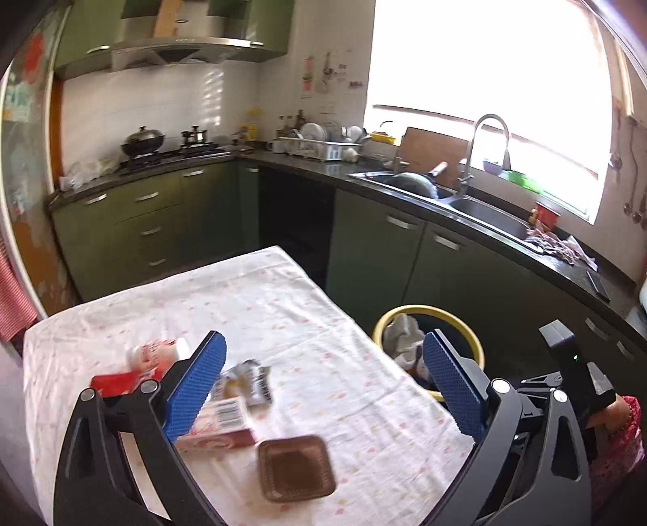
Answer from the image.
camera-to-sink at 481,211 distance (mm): 932
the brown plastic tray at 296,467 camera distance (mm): 176
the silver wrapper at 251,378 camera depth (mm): 260
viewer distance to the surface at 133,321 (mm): 328
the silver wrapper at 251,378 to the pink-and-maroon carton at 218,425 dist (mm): 80
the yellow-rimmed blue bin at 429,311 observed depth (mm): 503
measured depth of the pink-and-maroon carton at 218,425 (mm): 184
